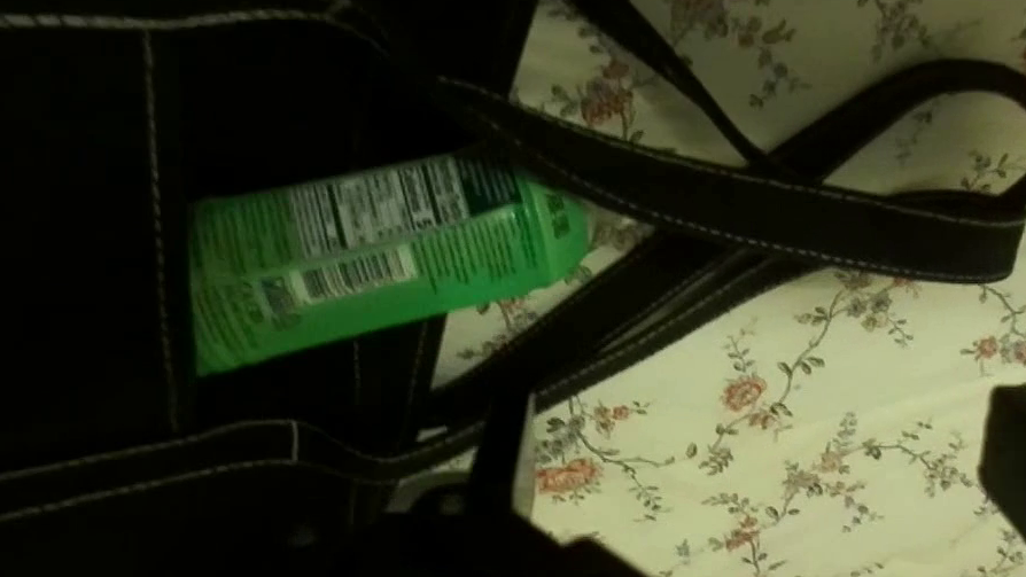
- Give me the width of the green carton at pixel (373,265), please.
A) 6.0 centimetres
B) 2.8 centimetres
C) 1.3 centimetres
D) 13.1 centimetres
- A) 6.0 centimetres
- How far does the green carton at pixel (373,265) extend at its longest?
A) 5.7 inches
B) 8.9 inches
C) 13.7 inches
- A) 5.7 inches
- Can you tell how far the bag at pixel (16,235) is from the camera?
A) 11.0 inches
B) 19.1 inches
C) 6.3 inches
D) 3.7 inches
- A) 11.0 inches
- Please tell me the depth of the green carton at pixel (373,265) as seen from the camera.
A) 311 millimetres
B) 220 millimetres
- A) 311 millimetres
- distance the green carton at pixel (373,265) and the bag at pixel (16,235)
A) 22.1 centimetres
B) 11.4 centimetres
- B) 11.4 centimetres
